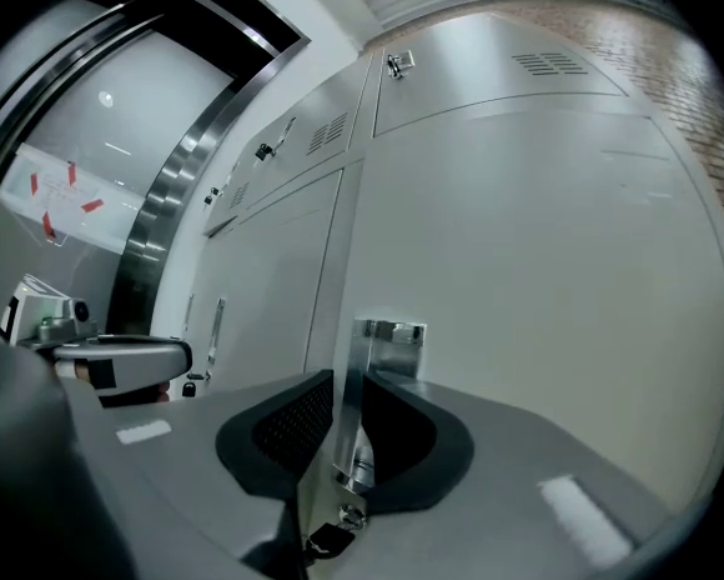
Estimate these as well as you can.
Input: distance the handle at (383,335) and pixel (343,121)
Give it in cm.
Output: ~28 centimeters
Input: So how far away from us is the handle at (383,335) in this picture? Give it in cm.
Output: ~11 centimeters
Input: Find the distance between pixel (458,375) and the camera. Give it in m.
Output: ~0.09 meters
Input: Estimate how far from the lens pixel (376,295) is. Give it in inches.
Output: ~5 inches
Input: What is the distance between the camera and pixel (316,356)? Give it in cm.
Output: ~13 centimeters
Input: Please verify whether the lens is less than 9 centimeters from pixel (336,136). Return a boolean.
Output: False
